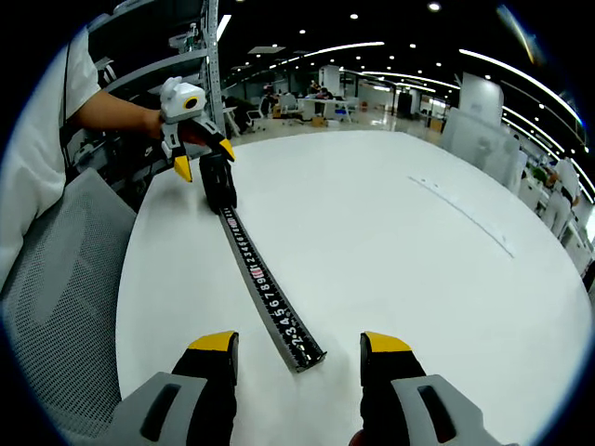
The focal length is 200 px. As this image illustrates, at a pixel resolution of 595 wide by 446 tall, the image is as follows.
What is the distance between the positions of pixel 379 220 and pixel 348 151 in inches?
12.92

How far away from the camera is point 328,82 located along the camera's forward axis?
438.0cm

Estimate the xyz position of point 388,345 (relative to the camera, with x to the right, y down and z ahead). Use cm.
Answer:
(4.4, 5.5, 8.1)

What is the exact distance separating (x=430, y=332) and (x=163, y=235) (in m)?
0.374

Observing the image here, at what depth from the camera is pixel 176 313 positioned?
15.6cm

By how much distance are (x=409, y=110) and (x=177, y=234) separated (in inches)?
253.25

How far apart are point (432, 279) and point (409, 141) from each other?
697mm

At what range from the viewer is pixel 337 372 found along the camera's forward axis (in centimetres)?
12.3

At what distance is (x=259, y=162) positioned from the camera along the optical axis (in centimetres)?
46.6

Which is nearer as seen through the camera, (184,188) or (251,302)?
(251,302)

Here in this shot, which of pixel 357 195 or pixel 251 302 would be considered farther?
pixel 357 195

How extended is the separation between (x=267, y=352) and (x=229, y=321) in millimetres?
45

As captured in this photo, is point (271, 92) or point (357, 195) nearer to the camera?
point (357, 195)

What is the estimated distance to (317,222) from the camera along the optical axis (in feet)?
0.856

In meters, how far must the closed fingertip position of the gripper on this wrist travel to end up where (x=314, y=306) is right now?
0.044

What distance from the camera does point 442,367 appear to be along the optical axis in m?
0.109

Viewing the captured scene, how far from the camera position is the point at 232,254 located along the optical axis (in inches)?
8.79

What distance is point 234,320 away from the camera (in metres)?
0.157

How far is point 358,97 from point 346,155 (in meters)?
5.761

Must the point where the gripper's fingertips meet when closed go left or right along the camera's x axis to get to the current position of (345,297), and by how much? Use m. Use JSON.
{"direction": "right", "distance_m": 0.037}

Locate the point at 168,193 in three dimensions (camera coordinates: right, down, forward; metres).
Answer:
(-0.306, -0.097, 0.375)

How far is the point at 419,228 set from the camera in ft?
0.790

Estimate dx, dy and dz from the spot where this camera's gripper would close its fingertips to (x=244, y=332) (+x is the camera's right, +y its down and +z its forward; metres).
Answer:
(-0.052, 0.021, 0.023)

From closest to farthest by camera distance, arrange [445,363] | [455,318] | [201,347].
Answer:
[201,347]
[445,363]
[455,318]

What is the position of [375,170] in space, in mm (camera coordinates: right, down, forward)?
(164, -144, 399)

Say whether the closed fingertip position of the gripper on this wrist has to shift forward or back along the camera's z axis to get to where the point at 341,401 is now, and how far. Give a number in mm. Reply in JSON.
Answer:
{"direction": "back", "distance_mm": 21}

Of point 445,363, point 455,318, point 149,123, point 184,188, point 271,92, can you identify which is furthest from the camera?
point 271,92
